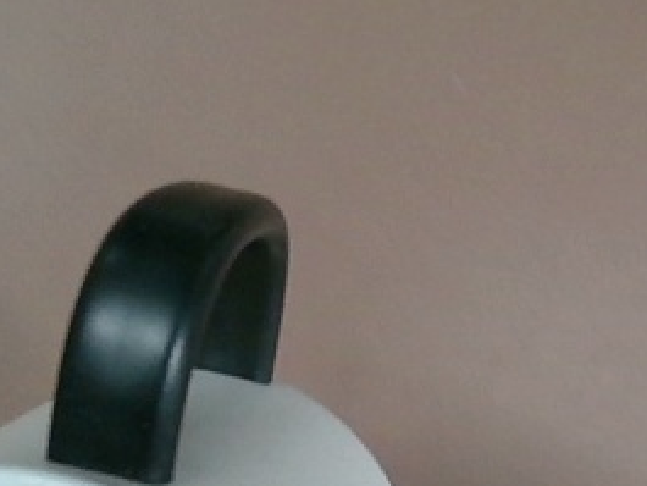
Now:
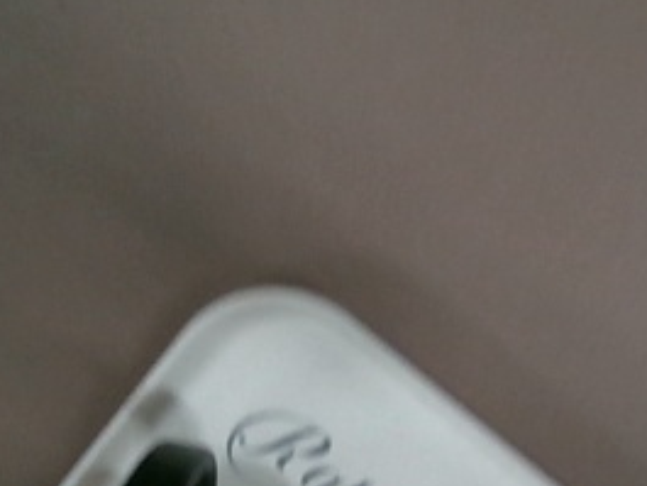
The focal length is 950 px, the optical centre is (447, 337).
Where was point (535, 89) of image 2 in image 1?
[582, 443]
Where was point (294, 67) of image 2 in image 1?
[435, 483]
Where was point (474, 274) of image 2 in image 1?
out of view
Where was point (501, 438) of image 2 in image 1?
out of view
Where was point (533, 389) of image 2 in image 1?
out of view
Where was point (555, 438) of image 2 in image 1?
out of view
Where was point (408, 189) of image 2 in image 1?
out of view
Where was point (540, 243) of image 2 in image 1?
out of view
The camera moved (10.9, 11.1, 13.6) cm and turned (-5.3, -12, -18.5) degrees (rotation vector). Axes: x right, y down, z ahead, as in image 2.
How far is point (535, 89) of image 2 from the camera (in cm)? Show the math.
Match in image 1: (582, 443)
Lens distortion: small
With the camera's turn undone = (582, 443) rotated by (5.3, 12, 18.5) degrees = (760, 431)
Disparity in y = 431 - 89 = 342 px
Pixels from centre = 431 - 337 = 94 px
Depth = (focal length * move down - pixels from centre * move ahead) / disparity = (950 * 11.1 - 94 * 13.6) / 342 = (10545 - 1278.4) / 342 = 9266.6 / 342 = 27.1 cm
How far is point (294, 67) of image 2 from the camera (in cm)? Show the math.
Match in image 1: (435, 483)
Lens distortion: small
With the camera's turn undone = (435, 483) rotated by (5.3, 12, 18.5) degrees = (600, 417)
Disparity in y = 417 - 67 = 350 px
Pixels from centre = 417 - 337 = 80 px
Depth = (focal length * move down - pixels from centre * move ahead) / disparity = (950 * 11.1 - 80 * 13.6) / 350 = (10545 - 1088) / 350 = 9457 / 350 = 27.0 cm
